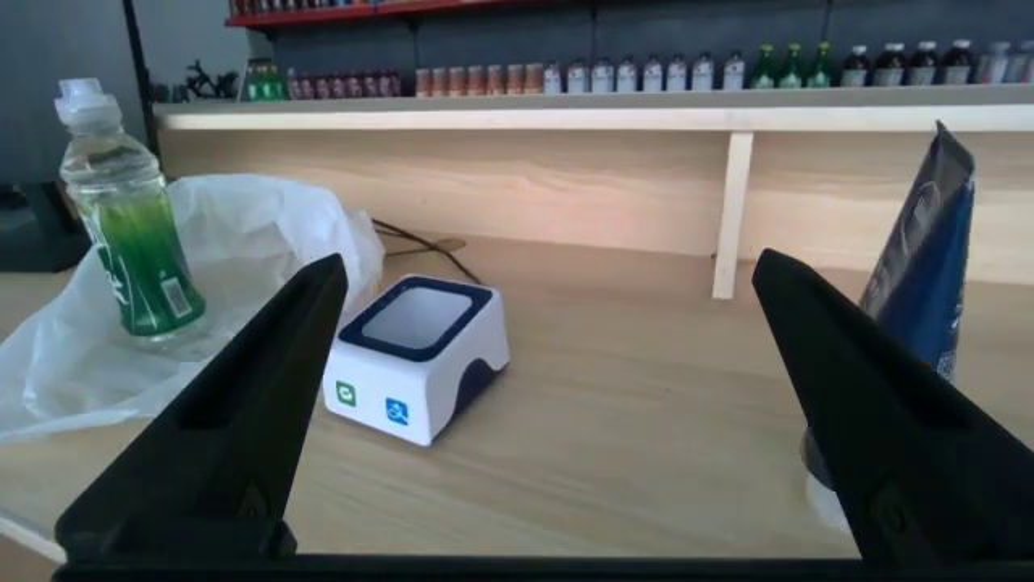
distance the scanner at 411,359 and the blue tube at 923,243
Around 11.0 inches.
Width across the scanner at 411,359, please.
Around 5.5 inches.
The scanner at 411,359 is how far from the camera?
Around 14.0 inches.
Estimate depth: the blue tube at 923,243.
Around 8.1 inches.
